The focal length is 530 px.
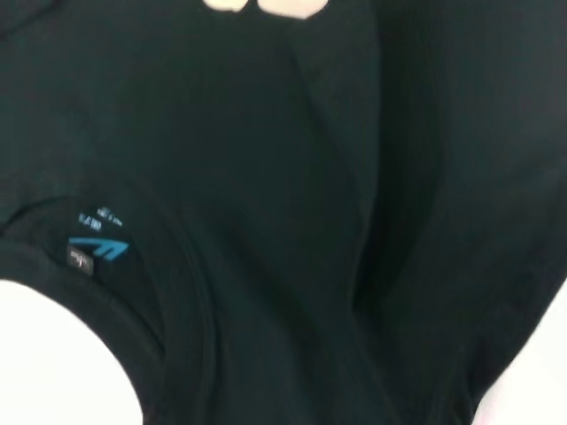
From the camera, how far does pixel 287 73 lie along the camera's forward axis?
267 mm

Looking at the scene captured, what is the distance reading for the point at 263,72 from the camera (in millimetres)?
270

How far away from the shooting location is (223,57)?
0.276m

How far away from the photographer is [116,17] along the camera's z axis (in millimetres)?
297

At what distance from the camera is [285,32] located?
10.63 inches

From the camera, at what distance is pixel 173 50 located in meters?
0.283

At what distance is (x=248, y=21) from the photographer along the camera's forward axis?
0.276 meters
